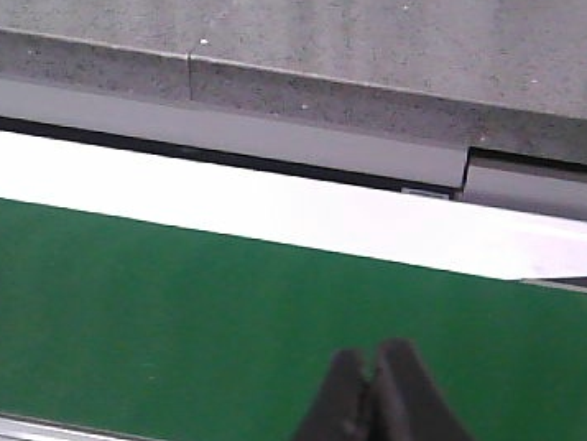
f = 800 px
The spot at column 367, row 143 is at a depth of 62.5 centimetres.
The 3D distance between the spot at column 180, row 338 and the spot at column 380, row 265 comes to 12.0 centimetres.
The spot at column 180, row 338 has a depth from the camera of 41.8 centimetres.
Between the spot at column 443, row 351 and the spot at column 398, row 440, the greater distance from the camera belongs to the spot at column 443, row 351.
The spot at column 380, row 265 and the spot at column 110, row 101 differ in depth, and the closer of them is the spot at column 380, row 265.
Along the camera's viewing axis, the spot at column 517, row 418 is 37.8 centimetres out.
